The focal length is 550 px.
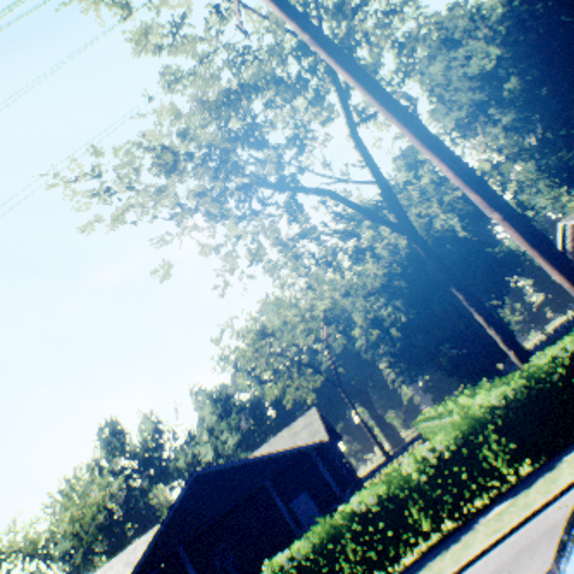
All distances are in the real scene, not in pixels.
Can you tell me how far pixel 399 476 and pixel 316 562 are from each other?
349 centimetres

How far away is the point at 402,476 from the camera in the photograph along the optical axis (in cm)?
1831

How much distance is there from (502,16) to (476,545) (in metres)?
57.7

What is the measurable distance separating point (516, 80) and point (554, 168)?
68.9 feet

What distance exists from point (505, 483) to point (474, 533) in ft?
8.43

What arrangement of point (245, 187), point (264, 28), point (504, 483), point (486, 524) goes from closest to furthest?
1. point (486, 524)
2. point (504, 483)
3. point (264, 28)
4. point (245, 187)

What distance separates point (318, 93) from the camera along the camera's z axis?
21.2 metres

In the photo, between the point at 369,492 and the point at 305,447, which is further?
the point at 305,447

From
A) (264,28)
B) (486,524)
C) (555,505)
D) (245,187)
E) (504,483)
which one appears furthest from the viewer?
(245,187)

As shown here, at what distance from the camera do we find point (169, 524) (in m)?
27.2

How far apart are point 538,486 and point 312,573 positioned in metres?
6.75

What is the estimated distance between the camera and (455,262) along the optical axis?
5963 cm

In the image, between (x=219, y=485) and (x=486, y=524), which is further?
(x=219, y=485)

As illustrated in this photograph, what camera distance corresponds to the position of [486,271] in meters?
59.8

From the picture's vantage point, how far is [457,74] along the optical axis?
57640 millimetres

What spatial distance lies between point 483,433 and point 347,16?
53.8 feet

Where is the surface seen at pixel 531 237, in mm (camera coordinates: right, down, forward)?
(2337, -536, 5673)

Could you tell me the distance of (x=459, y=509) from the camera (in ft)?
58.9

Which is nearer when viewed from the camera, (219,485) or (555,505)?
(555,505)

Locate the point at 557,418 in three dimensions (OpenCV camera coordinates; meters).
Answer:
(7.73, 3.61, 17.94)

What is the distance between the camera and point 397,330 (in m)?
63.4

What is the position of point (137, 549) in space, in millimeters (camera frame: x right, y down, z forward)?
(-9441, 15754, 35605)

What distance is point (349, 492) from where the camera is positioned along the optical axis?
29897mm
